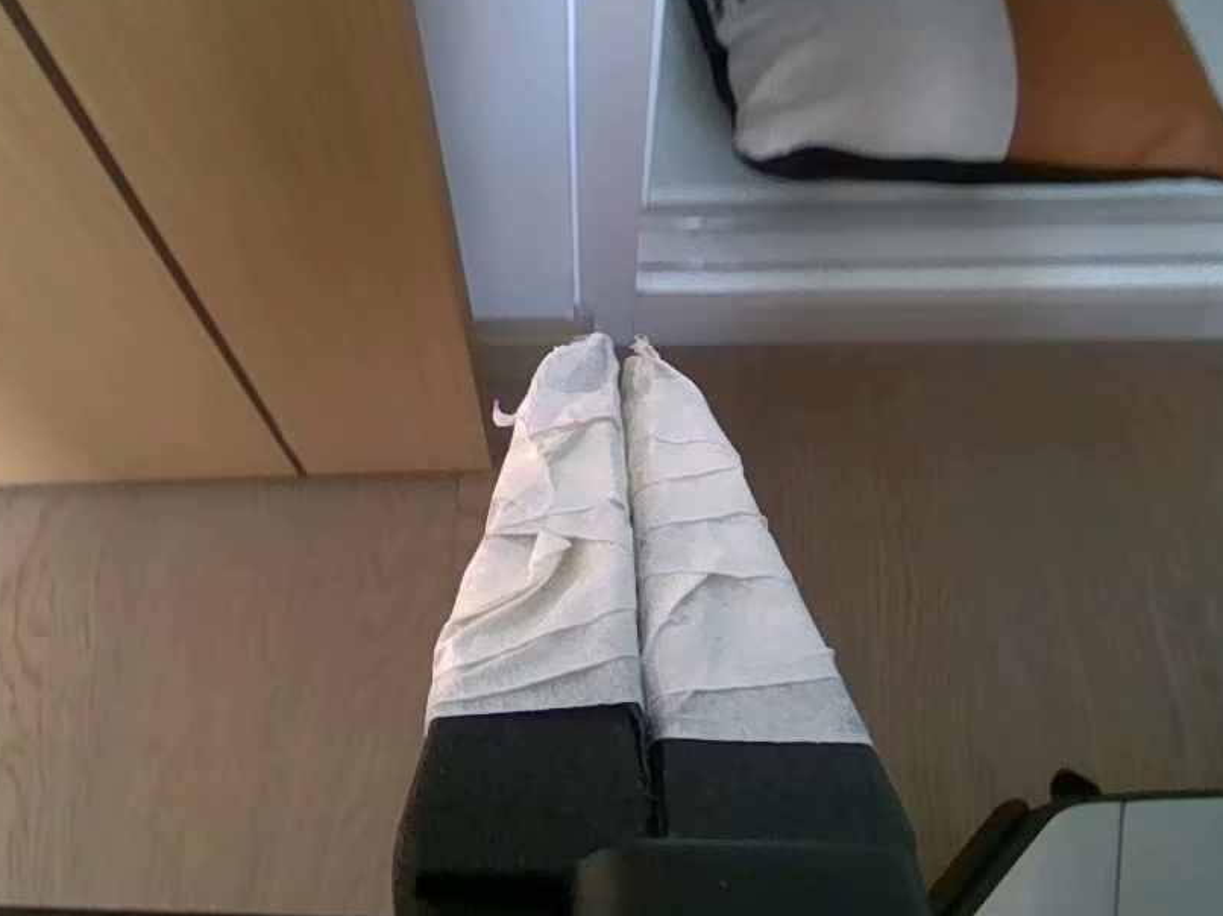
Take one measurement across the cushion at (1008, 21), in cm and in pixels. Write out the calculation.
Actual size ≈ 38.7 cm
Endpoints: (697, 21), (1179, 21)
Apparent size = 1179 - 697 = 482 px
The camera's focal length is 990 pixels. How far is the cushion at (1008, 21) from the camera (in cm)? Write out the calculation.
Depth = focal length × actual size / apparent size = 990 × 38.7 / 482 = 79.5 cm
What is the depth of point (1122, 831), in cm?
45.0
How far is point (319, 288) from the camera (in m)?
0.584
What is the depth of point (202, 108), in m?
0.454
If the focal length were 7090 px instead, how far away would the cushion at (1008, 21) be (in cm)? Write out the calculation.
Depth = focal length × actual size / apparent size = 7090 × 38.7 / 482 = 569.3 cm
